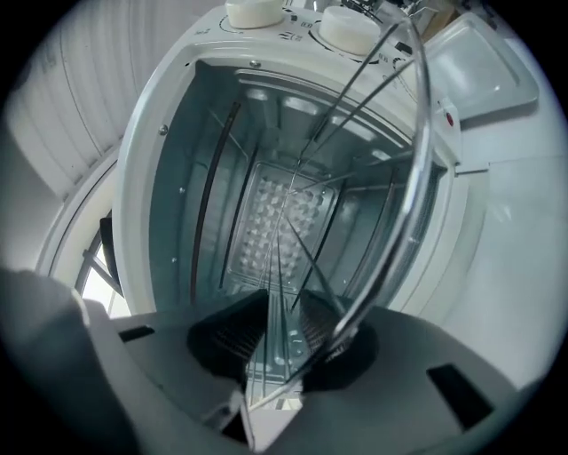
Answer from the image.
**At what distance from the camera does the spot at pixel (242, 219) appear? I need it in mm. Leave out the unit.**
342

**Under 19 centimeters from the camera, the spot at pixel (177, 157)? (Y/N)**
Y

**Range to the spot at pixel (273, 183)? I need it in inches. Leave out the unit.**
13.1

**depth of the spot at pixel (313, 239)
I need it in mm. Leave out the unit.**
355

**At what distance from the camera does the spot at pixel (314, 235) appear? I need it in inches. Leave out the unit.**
13.9

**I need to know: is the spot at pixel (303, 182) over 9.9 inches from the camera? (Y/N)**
Y

